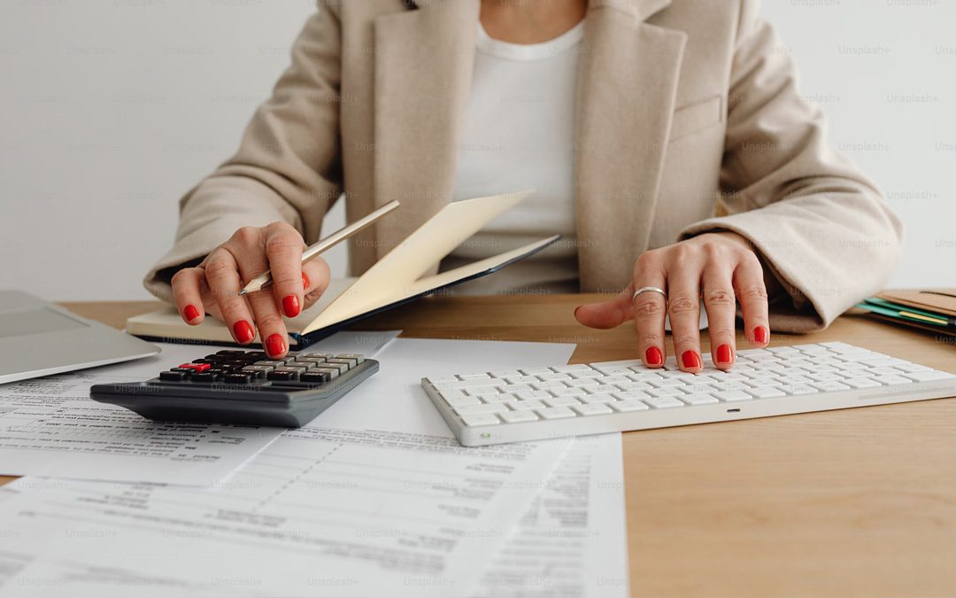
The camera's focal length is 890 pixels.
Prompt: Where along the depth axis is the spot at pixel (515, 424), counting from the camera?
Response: about 15.0 inches

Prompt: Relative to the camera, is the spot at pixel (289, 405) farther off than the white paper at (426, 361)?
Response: no

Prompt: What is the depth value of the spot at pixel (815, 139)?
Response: about 29.8 inches

